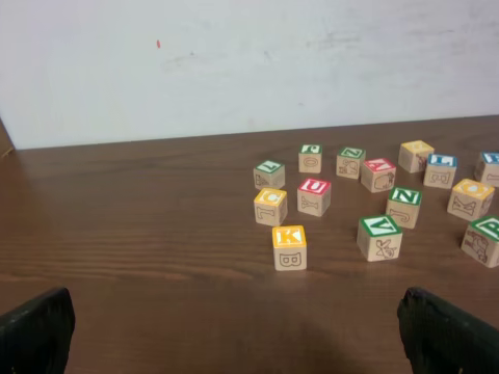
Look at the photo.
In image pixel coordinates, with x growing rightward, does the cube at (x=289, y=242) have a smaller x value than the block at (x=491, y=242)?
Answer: yes
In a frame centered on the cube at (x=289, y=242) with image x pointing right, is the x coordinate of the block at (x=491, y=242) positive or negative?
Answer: positive
